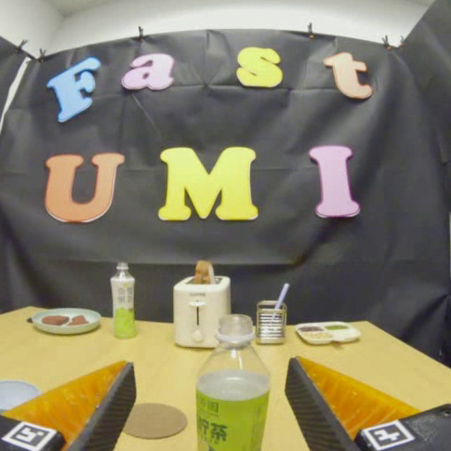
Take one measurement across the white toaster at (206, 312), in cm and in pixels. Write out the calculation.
Physical span ≈ 12.4 cm
Edge pixels: (173, 312), (230, 312)
Span in pixels = 230 - 173 = 57 px
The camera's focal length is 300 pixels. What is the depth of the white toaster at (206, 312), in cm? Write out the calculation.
Depth = focal length × physical span / span in pixels = 300 × 12.4 / 57 = 65.3 cm
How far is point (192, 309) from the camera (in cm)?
62.5
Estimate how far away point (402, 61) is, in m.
0.865
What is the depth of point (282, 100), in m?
0.957
